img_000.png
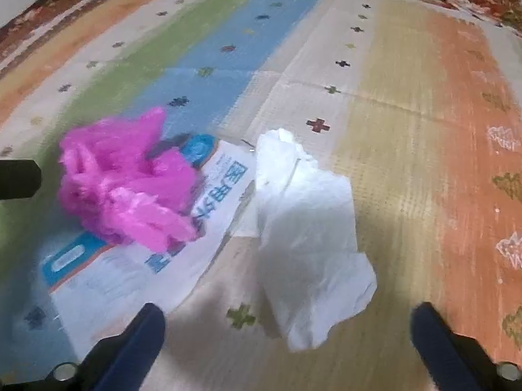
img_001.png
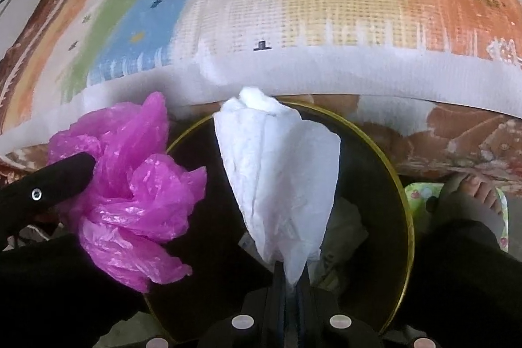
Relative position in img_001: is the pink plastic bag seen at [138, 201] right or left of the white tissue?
Left

